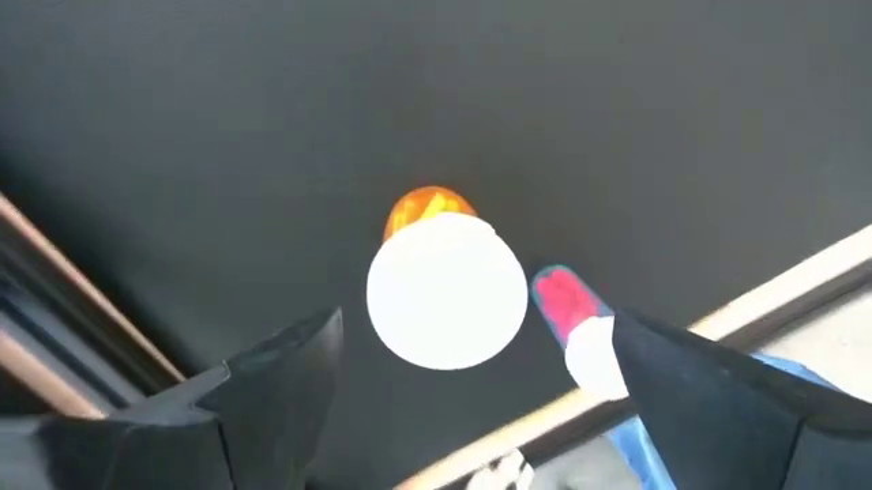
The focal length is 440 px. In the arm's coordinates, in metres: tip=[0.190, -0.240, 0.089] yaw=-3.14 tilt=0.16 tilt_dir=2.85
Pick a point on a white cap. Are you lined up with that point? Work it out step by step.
White cap: pixel (446, 289)
Going straight down, the gripper lands at: (459, 276)
Error right in the picture ~ -0.004 m
Error up in the picture ~ -0.004 m
Picture right, in the arm's axes = (cos(yaw), sin(yaw)) = (cos(-3.14), sin(-3.14)) = (-1.000, -0.002)
Picture up, in the arm's axes = (-sin(yaw), cos(yaw)) = (0.002, -1.000)
Move = error right * picture right + error up * picture up = -0.004 * (-1.000, -0.002) + (-0.004) * (0.002, -1.000) = (0.004, 0.004) m
New position = tip + move = (0.190, -0.240) + (0.004, 0.004) = (0.194, -0.236) m
Length of the move = sqrt(0.004**2 + 0.004**2) = 0.006 m
Lined up (within 0.02 m)? 0.006 < 0.02, so yes
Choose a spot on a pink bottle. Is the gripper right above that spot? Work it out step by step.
Pink bottle: pixel (566, 316)
Going straight down, the gripper lands at: (459, 276)
Error right in the picture ~ 0.043 m
Error up in the picture ~ -0.025 m
Picture right, in the arm's axes = (cos(yaw), sin(yaw)) = (cos(-3.14), sin(-3.14)) = (-1.000, -0.002)
Picture up, in the arm's axes = (-sin(yaw), cos(yaw)) = (0.002, -1.000)
Move = error right * picture right + error up * picture up = 0.043 * (-1.000, -0.002) + (-0.025) * (0.002, -1.000) = (-0.043, 0.025) m
New position = tip + move = (0.190, -0.240) + (-0.043, 0.025) = (0.147, -0.215) m
Length of the move = sqrt((-0.043)**2 + 0.025**2) = 0.050 m
Lined up (within 0.02 m)? 0.050 >= 0.02, so no
